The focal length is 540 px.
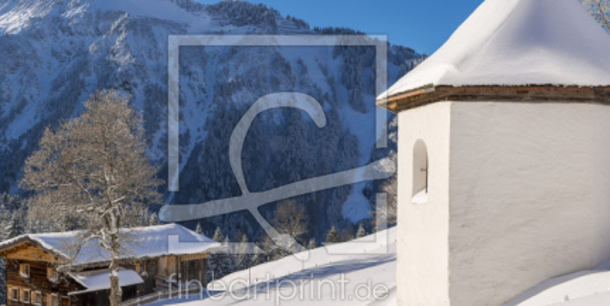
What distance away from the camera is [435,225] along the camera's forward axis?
888cm

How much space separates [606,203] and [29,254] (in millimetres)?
29785

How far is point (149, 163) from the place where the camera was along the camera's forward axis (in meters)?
20.0

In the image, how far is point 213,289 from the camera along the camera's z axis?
992 inches

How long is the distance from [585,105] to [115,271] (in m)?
16.1

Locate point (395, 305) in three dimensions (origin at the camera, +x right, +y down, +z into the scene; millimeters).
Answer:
(1856, 3152, 11215)

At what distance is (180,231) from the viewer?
3252 cm

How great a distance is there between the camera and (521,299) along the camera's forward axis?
27.5 feet

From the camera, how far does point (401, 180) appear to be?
1001 cm

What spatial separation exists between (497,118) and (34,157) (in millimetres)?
14906

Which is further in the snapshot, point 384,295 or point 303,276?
point 303,276

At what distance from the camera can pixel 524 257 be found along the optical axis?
8.70m

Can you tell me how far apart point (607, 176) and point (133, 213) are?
49.9 ft

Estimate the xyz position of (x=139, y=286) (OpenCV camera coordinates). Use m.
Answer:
(-9.07, 7.32, 28.98)

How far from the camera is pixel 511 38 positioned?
9.34 metres

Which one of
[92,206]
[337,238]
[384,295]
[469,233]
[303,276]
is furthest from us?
[337,238]

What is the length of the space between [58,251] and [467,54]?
21.3 metres

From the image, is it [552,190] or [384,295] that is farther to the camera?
[384,295]

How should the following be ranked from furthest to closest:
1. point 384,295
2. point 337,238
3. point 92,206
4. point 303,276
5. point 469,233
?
point 337,238, point 303,276, point 92,206, point 384,295, point 469,233

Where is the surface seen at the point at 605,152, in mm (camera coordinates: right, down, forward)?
(4825, 0, 9018)

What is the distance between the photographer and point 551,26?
383 inches

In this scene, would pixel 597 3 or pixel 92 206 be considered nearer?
pixel 92 206

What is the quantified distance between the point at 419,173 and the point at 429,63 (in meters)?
1.97
